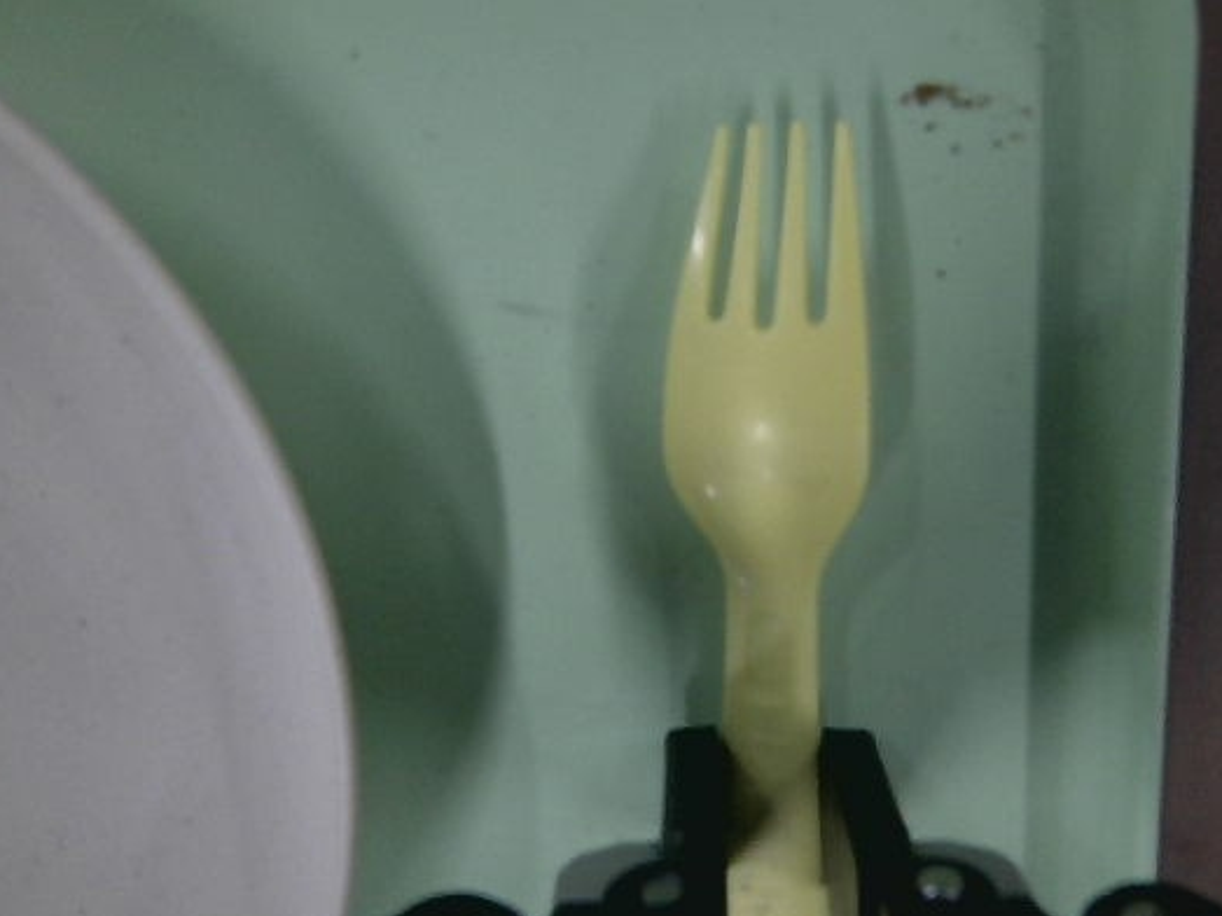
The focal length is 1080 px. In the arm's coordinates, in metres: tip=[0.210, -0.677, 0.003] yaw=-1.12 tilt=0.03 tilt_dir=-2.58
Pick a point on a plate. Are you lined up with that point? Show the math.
Plate: at (148, 772)
Going straight down, the gripper lands at: (772, 807)
Gap right in the picture ≈ -0.089 m
Gap up in the picture ≈ 0.009 m
Picture right, in the arm's axes = (cos(yaw), sin(yaw)) = (cos(-1.12), sin(-1.12)) = (0.436, -0.900)
Picture up, in the arm's axes = (-sin(yaw), cos(yaw)) = (0.900, 0.436)
Move = gap right * picture right + gap up * picture up = -0.089 * (0.436, -0.900) + 0.009 * (0.900, 0.436) = (-0.031, 0.084) m
New position = tip + move = (0.210, -0.677) + (-0.031, 0.084) = (0.179, -0.593) m
Length of the move = sqrt((-0.031)^2 + 0.084^2) = 0.090 m
Lined up (within 0.02 m)? 0.090 >= 0.02, so no
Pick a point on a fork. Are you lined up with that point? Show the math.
Fork: at (765, 396)
Going straight down, the gripper lands at: (772, 807)
Gap right in the picture ≈ -0.001 m
Gap up in the picture ≈ 0.062 m
Picture right, in the arm's axes = (cos(yaw), sin(yaw)) = (cos(-1.12), sin(-1.12)) = (0.436, -0.900)
Picture up, in the arm's axes = (-sin(yaw), cos(yaw)) = (0.900, 0.436)
Move = gap right * picture right + gap up * picture up = -0.001 * (0.436, -0.900) + 0.062 * (0.900, 0.436) = (0.055, 0.028) m
New position = tip + move = (0.210, -0.677) + (0.055, 0.028) = (0.265, -0.649) m
Length of the move = sqrt(0.055^2 + 0.028^2) = 0.062 m
Lined up (within 0.02 m)? 0.062 >= 0.02, so no
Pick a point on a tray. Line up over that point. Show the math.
Tray: at (400, 99)
Going straight down, the gripper lands at: (772, 807)
Gap right in the picture ≈ -0.047 m
Gap up in the picture ≈ 0.102 m
Picture right, in the arm's axes = (cos(yaw), sin(yaw)) = (cos(-1.12), sin(-1.12)) = (0.436, -0.900)
Picture up, in the arm's axes = (-sin(yaw), cos(yaw)) = (0.900, 0.436)
Move = gap right * picture right + gap up * picture up = -0.047 * (0.436, -0.900) + 0.102 * (0.900, 0.436) = (0.071, 0.087) m
New position = tip + move = (0.210, -0.677) + (0.071, 0.087) = (0.281, -0.590) m
Length of the move = sqrt(0.071^2 + 0.087^2) = 0.112 m
Lined up already (within 0.02 m)? 0.112 >= 0.02, so no
